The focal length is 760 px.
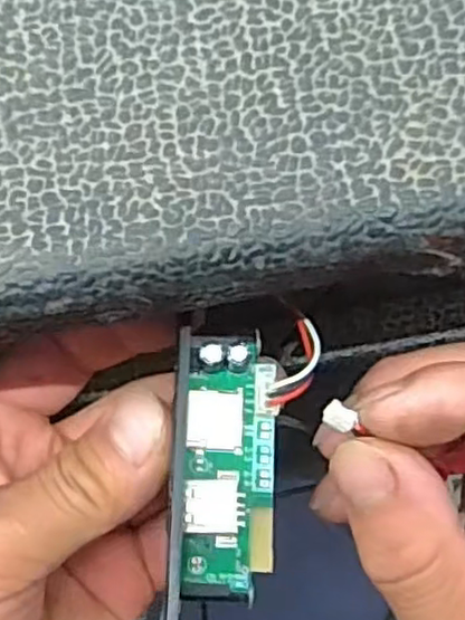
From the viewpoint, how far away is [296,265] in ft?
0.51

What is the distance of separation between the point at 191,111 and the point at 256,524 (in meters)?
0.09

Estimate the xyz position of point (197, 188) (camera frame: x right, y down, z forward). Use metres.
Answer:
(-0.007, -0.023, 0.154)

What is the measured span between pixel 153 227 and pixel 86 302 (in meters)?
0.02

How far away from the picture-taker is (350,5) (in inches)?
6.55

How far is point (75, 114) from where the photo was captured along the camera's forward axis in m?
0.16

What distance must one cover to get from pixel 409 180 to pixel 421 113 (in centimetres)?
1.5

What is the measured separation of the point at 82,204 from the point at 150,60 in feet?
0.11

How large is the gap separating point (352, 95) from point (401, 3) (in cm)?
2.3

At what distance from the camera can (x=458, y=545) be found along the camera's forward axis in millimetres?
166

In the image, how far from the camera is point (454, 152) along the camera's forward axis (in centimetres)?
15.6

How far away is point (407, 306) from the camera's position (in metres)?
0.24

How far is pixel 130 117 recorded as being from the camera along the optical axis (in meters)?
0.16

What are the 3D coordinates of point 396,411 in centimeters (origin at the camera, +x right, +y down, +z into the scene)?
(3.6, 2.3, 16.5)

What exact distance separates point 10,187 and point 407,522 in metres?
0.11

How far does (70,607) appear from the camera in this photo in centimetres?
20.3

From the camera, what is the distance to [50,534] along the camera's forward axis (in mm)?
171

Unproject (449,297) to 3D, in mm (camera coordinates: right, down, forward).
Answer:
(68, -3, 243)
